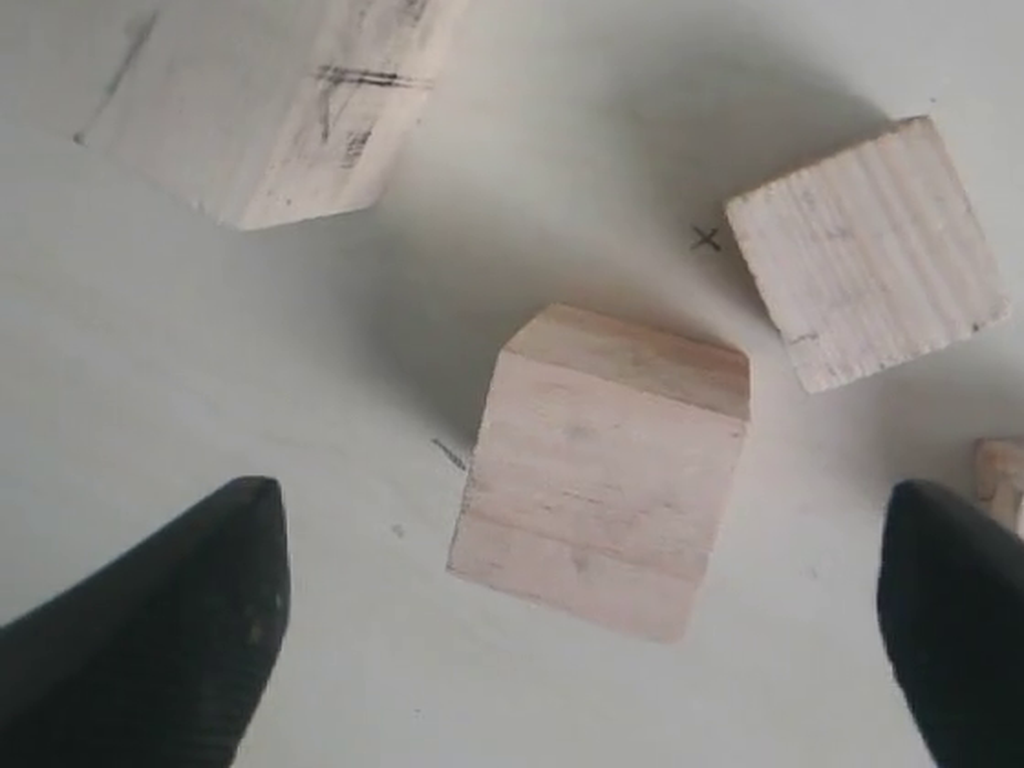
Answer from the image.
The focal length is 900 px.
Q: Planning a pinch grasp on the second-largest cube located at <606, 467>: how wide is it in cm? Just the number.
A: 6.0
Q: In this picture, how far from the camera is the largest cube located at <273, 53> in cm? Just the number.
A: 19.3
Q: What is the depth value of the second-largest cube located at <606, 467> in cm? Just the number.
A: 21.0
